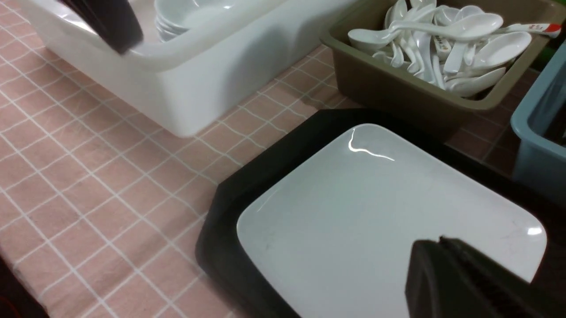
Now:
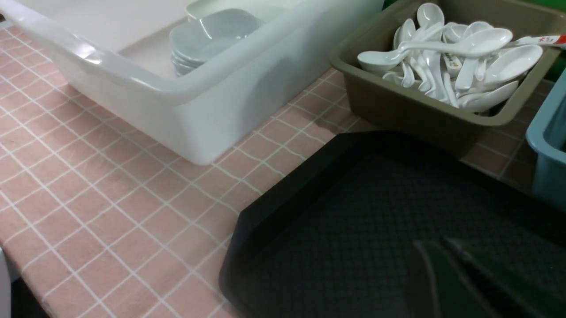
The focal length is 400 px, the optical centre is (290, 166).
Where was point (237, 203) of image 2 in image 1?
[217, 176]
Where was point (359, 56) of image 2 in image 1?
[349, 33]
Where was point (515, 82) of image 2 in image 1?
[503, 68]
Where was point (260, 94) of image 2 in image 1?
[247, 67]
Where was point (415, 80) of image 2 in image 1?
[405, 61]
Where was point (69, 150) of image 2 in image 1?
[45, 116]
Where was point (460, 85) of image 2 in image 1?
[449, 69]
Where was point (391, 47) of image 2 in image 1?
[382, 26]
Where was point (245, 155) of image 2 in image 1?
[229, 130]
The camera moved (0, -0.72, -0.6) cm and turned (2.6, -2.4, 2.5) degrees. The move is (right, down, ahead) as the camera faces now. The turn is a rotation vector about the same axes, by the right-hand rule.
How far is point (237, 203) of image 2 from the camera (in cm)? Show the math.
Match in image 1: (217, 176)
Lens distortion: small
With the camera's turn undone = (217, 176) rotated by (-2.6, 2.4, -2.5) degrees = (235, 197)
Disparity in y = 197 - 203 = -6 px, too small to triangulate
Estimated depth: about 47.9 cm
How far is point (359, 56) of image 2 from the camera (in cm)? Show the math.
Match in image 1: (349, 33)
Lens distortion: small
With the camera's turn undone = (349, 33) rotated by (-2.6, 2.4, -2.5) degrees = (360, 49)
Disparity in y = 49 - 56 = -7 px, too small to triangulate
Estimated depth: about 53.5 cm
